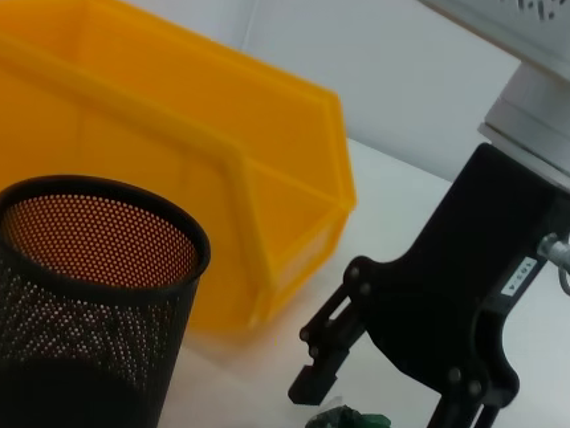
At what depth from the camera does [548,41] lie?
259mm

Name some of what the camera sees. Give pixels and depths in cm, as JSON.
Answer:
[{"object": "pen holder", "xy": [85, 333], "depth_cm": 28.2}]

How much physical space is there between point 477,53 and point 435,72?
0.141 ft

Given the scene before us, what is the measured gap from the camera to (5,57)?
40.9 centimetres

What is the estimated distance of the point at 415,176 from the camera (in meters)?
0.778

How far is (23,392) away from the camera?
0.970 ft

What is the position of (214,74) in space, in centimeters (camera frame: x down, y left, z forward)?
(-8.7, 4.4, 51.0)

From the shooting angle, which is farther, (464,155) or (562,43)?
(464,155)

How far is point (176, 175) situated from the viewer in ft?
1.301

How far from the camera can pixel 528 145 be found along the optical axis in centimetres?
29.2

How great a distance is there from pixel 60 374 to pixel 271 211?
0.813 ft

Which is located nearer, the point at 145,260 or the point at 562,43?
the point at 562,43

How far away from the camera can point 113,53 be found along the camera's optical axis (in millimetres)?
529

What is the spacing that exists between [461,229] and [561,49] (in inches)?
2.98

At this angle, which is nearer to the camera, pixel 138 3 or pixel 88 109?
pixel 88 109

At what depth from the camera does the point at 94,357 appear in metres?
0.288

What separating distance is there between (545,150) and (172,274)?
0.157 metres

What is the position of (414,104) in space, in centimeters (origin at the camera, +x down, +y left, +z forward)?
(-10.9, -12.8, 80.6)
